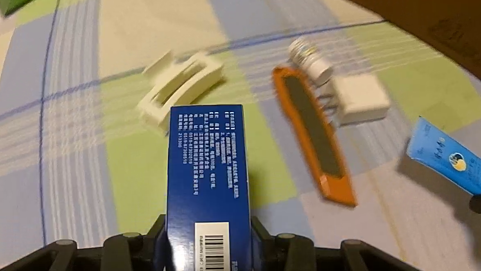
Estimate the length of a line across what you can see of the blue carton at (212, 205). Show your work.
Physical span ≈ 3.7 cm
Opposite edges: (167, 205), (249, 205)
Span in the image = 249 − 167 = 82 px
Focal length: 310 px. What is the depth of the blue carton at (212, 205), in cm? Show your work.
Distance = focal length × physical span ÷ span in the image = 310 × 3.7 ÷ 82 = 14.0 cm
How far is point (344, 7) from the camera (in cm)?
33.9
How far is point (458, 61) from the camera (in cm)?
28.3
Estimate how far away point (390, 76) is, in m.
0.285
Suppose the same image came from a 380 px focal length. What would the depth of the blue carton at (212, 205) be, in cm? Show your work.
Distance = focal length × physical span ÷ span in the image = 380 × 3.7 ÷ 82 = 17.1 cm
